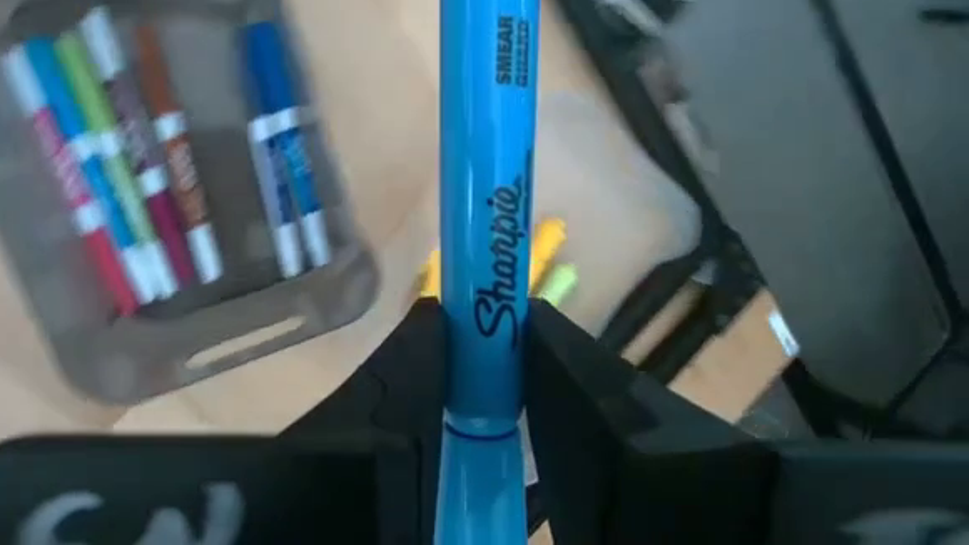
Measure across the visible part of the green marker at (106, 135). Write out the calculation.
Actual span ≈ 13.5 cm
Edges: (64, 34), (173, 292)
Span in pixels = √((173 − 64)² + (292 − 34)²) = 280 px
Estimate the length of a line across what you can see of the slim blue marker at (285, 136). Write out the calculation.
Actual span ≈ 13.3 cm
Edges: (258, 22), (315, 264)
Span in pixels = √((315 − 258)² + (264 − 22)²) = 249 px
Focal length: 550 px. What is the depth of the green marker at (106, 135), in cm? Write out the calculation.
Distance from the camera = focal length × actual span ÷ span in pixels = 550 × 13.5 ÷ 280 = 26.5 cm
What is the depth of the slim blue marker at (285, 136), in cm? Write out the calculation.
Distance from the camera = focal length × actual span ÷ span in pixels = 550 × 13.3 ÷ 249 = 29.4 cm
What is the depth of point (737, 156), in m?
1.501
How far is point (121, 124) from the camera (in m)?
0.270
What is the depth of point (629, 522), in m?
0.060
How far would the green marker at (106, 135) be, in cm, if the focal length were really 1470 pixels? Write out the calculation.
Distance from the camera = focal length × actual span ÷ span in pixels = 1470 × 13.5 ÷ 280 = 70.9 cm
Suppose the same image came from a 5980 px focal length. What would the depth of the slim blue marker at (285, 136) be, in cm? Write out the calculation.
Distance from the camera = focal length × actual span ÷ span in pixels = 5980 × 13.3 ÷ 249 = 319.4 cm
